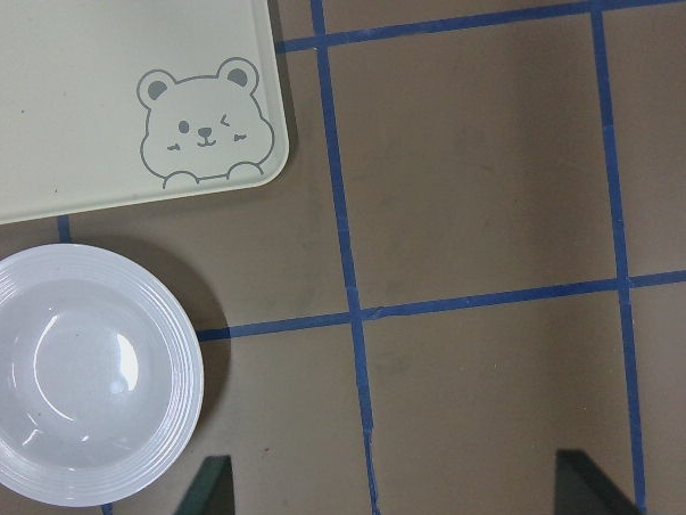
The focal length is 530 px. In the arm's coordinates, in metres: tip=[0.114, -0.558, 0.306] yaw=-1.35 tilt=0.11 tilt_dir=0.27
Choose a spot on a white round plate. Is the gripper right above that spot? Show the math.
White round plate: at (94, 361)
Where the gripper would land: (368, 338)
Offset right in the picture ≈ -0.243 m
Offset up in the picture ≈ -0.016 m
Picture right, in the arm's axes = (cos(yaw), sin(yaw)) = (cos(-1.35), sin(-1.35)) = (0.219, -0.976)
Picture up, in the arm's axes = (-sin(yaw), cos(yaw)) = (0.976, 0.219)
Move = offset right * picture right + offset up * picture up = -0.243 * (0.219, -0.976) + (-0.016) * (0.976, 0.219) = (-0.069, 0.234) m
Target = tip + move = (0.114, -0.558) + (-0.069, 0.234) = (0.045, -0.324) m
Distance to move = sqrt((-0.069)^2 + 0.234^2) = 0.244 m
Lined up (within 0.02 m)? 0.244 >= 0.02, so no
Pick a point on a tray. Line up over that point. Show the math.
Tray: at (123, 101)
Where the gripper would land: (368, 338)
Offset right in the picture ≈ -0.207 m
Offset up in the picture ≈ 0.209 m
Picture right, in the arm's axes = (cos(yaw), sin(yaw)) = (cos(-1.35), sin(-1.35)) = (0.219, -0.976)
Picture up, in the arm's axes = (-sin(yaw), cos(yaw)) = (0.976, 0.219)
Move = offset right * picture right + offset up * picture up = -0.207 * (0.219, -0.976) + 0.209 * (0.976, 0.219) = (0.159, 0.248) m
Target = tip + move = (0.114, -0.558) + (0.159, 0.248) = (0.273, -0.310) m
Distance to move = sqrt(0.159^2 + 0.248^2) = 0.295 m
Lined up to begin with (within 0.02 m)? 0.295 >= 0.02, so no
